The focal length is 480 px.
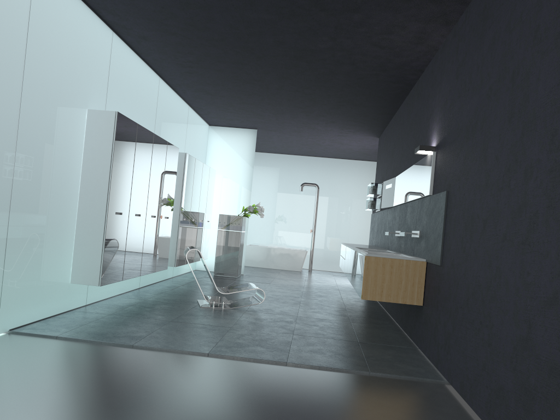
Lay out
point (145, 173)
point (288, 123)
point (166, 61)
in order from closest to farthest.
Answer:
point (145, 173), point (166, 61), point (288, 123)

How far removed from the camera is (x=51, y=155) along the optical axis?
543cm

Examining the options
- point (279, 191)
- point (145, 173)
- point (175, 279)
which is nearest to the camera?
point (145, 173)

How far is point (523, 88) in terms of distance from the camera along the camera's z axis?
342cm

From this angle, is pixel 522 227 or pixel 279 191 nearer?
pixel 522 227

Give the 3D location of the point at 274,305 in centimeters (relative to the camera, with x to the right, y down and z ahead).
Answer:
(-10, 142, 804)

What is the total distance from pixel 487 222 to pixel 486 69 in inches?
55.1

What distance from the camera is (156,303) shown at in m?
7.23

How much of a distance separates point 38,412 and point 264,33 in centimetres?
501

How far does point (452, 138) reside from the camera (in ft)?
17.0

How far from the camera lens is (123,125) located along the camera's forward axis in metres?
6.32

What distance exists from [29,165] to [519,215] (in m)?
4.61

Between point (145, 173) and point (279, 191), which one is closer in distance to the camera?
point (145, 173)

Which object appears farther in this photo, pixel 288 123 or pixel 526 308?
pixel 288 123

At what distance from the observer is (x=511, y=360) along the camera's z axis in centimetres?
321

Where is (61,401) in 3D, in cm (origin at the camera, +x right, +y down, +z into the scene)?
(-149, 124, 331)

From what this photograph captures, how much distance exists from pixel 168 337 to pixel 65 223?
1.95 metres

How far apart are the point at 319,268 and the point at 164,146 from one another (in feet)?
30.0

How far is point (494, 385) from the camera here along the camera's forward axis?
3.44 meters

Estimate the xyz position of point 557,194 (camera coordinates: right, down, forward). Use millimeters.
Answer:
(1595, -147, 2787)

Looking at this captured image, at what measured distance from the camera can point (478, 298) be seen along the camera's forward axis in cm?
394

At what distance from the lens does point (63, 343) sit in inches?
186

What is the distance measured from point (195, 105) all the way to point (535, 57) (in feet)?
27.2
